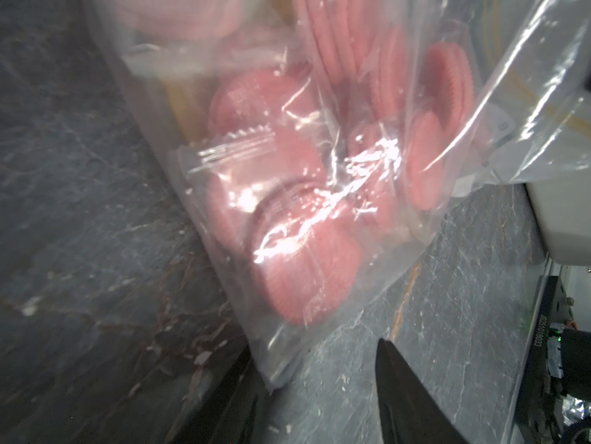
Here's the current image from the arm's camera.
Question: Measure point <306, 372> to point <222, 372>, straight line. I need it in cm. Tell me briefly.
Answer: ~3.7 centimeters

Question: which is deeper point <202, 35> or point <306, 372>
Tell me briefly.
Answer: That's point <306, 372>.

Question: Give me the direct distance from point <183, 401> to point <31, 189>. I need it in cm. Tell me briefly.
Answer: Looks like 7.4 centimeters.

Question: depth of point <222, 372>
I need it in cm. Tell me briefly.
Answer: Maybe 9.4 centimeters.

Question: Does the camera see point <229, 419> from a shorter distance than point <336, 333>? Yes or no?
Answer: Yes

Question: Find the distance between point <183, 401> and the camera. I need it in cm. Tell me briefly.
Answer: The depth is 8.7 centimeters.

